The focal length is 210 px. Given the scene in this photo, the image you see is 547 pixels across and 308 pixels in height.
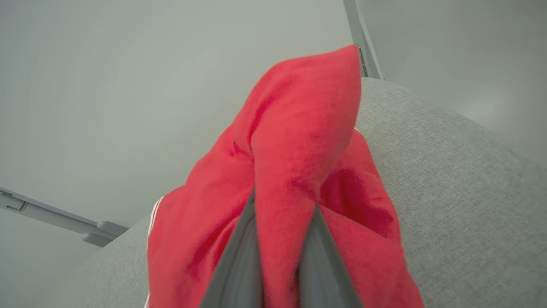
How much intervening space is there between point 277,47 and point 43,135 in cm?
56.4

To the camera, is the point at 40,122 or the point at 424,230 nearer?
the point at 424,230

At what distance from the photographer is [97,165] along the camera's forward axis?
543mm

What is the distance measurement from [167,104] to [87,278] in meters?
0.367

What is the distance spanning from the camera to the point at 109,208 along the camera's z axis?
65.2 cm

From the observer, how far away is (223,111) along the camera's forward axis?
56.1 cm

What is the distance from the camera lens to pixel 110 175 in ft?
1.892

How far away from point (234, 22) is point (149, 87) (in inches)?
9.10

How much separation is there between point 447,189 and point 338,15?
1.618ft

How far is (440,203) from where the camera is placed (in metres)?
0.152

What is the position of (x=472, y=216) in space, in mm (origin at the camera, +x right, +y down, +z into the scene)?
(136, 43, 141)

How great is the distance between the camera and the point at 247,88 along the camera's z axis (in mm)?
540

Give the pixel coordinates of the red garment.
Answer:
(298, 171)

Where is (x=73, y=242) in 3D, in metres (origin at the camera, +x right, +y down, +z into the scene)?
(-0.681, 0.300, 0.687)

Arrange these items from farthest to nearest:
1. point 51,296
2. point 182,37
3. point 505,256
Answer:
point 182,37, point 51,296, point 505,256

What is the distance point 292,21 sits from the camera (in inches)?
18.53

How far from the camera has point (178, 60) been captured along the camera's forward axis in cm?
44.4

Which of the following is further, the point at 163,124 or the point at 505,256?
the point at 163,124
